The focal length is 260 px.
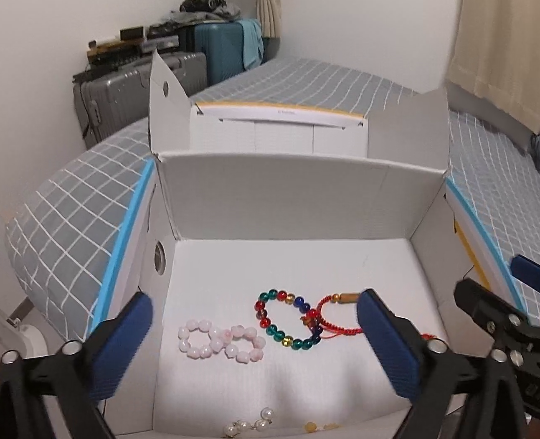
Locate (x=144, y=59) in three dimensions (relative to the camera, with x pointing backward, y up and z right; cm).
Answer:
(-64.4, 52.9, -39.8)

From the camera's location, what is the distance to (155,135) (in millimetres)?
221

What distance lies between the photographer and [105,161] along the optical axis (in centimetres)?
39.9

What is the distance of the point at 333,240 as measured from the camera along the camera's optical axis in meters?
0.322

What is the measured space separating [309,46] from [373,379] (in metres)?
1.332

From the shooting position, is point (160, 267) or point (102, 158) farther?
point (102, 158)

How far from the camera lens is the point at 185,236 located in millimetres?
293

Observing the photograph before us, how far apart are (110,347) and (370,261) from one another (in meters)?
0.297

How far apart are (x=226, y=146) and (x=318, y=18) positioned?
1.024m

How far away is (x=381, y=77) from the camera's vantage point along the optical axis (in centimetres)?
98.4

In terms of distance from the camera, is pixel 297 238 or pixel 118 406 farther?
pixel 297 238

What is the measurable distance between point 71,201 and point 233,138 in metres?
0.301

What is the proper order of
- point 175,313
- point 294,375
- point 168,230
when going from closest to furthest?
point 294,375 → point 175,313 → point 168,230

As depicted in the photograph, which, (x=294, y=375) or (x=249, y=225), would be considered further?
(x=249, y=225)

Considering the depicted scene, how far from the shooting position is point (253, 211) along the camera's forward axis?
0.905ft

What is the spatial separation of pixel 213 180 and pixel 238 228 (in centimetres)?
7.2

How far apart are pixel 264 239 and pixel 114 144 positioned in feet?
1.267

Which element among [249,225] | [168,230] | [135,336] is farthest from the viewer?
[249,225]

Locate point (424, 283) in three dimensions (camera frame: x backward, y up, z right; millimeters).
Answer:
(-285, -82, 203)

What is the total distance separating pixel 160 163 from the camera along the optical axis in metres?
0.218

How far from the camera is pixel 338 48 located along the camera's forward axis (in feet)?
3.287

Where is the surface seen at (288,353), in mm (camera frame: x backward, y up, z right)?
(-217, -125, 19)

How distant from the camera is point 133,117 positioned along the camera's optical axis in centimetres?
62.7
